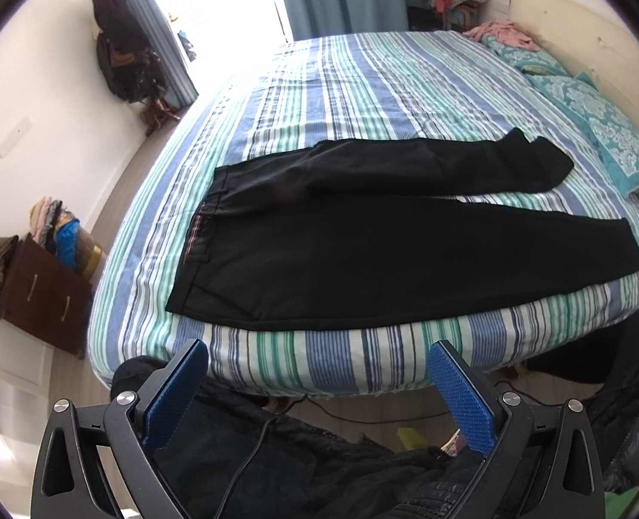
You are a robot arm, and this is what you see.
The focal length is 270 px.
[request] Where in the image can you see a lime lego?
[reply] Not in this picture
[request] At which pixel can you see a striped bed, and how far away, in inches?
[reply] column 363, row 88, 27.3 in
